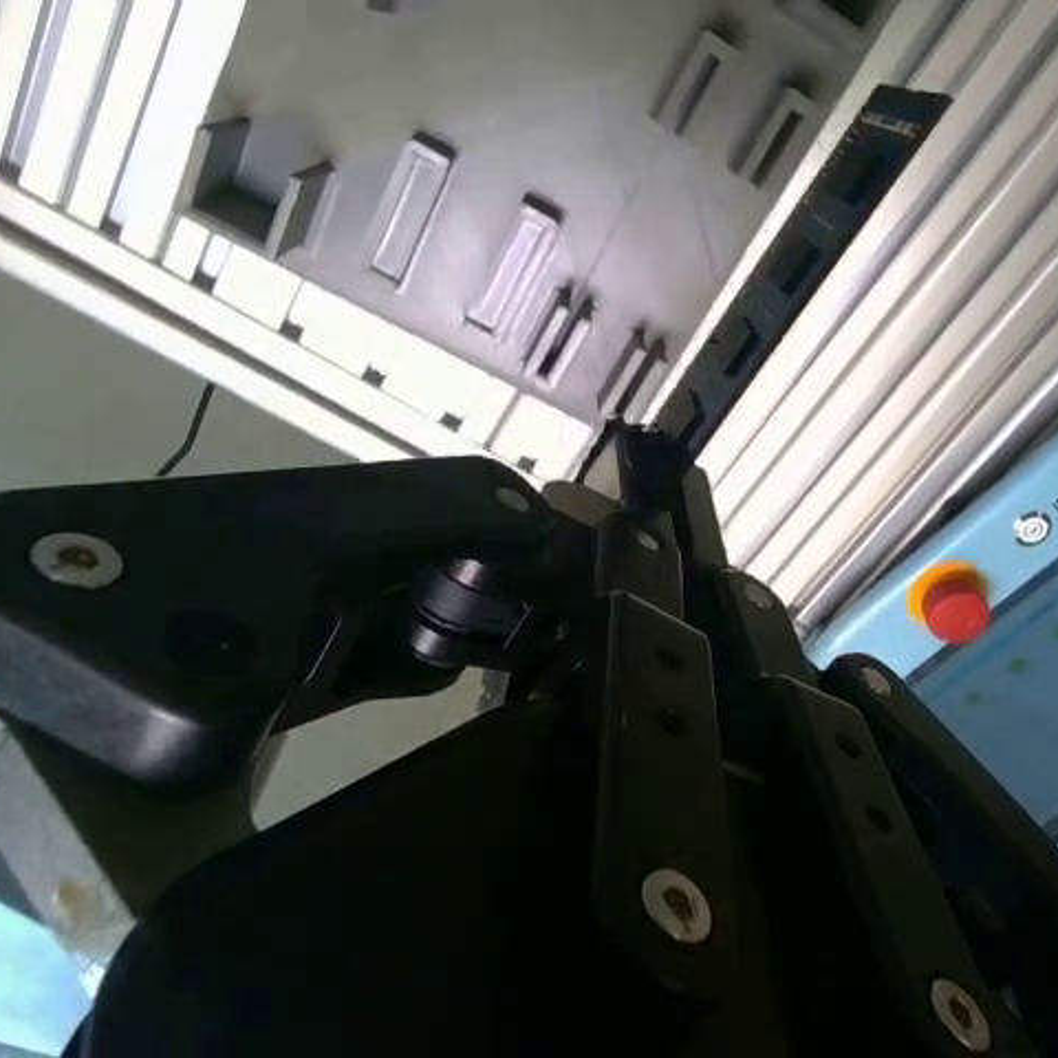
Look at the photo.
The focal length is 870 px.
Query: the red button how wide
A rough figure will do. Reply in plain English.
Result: Around 3 centimeters across.
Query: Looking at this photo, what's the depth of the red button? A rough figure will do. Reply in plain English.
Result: The camera is 39 centimeters from the red button.
